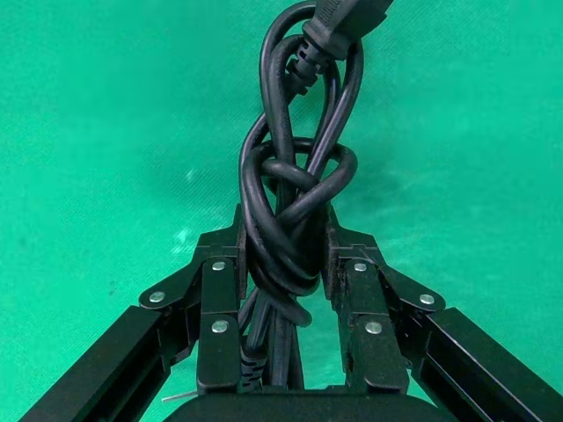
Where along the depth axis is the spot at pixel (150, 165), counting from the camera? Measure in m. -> 0.190 m
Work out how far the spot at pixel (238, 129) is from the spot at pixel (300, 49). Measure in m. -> 0.060 m
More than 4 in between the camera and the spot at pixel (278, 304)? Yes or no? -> yes
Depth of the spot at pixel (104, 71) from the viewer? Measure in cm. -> 18.0 cm
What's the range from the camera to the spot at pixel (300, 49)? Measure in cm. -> 13.5 cm
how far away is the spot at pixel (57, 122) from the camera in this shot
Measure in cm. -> 18.6 cm
